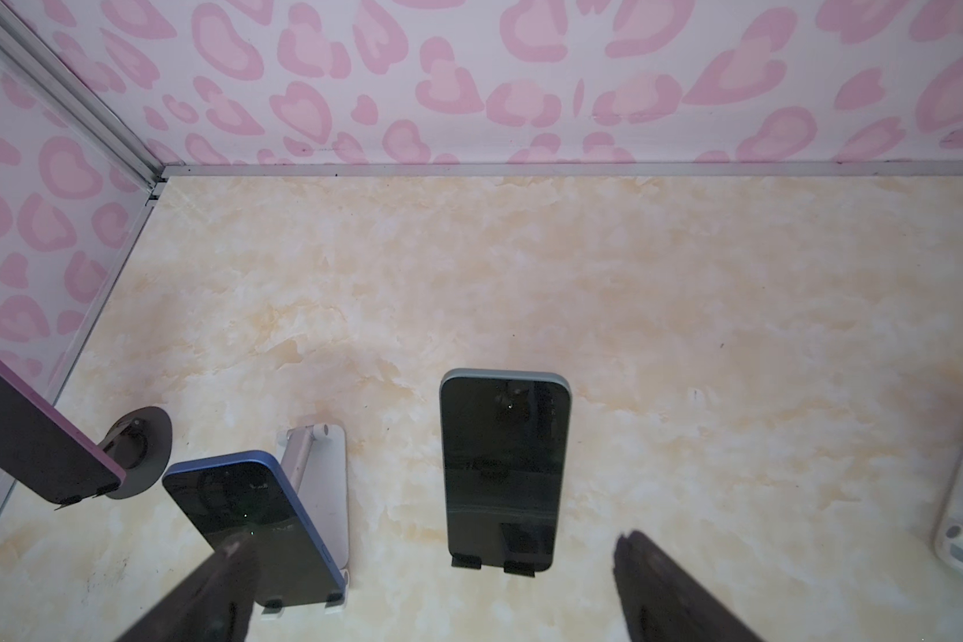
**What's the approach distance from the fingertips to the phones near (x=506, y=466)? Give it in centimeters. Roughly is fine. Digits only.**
11

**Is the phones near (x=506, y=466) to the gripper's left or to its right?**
right

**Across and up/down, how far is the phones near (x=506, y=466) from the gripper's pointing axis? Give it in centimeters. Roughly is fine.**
right by 5 and down by 8

